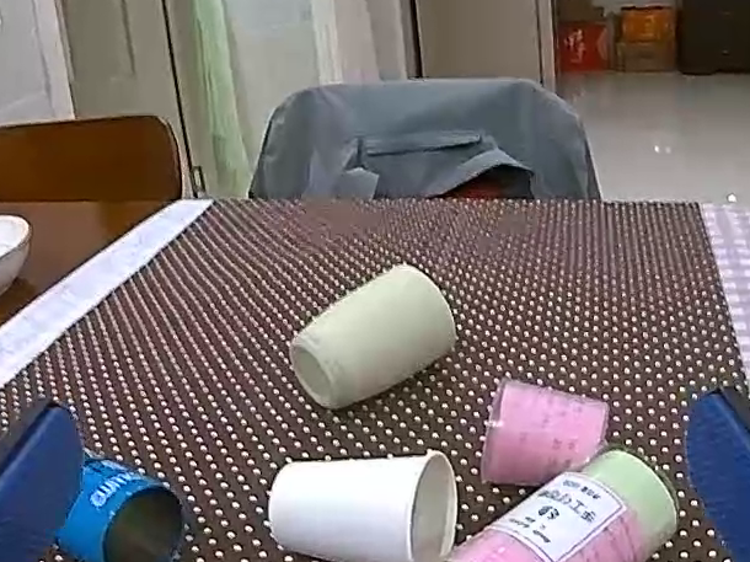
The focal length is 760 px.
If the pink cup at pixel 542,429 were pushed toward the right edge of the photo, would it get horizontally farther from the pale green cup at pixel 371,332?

yes

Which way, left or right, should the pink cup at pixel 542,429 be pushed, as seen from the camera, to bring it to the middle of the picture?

left

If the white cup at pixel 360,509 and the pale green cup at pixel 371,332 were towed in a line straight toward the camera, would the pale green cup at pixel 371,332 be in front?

no

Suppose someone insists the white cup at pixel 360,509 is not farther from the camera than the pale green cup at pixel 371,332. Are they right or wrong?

right

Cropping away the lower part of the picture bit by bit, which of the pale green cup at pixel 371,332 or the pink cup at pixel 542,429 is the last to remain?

the pale green cup

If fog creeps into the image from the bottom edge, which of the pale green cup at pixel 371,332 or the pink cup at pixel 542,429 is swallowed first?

the pink cup

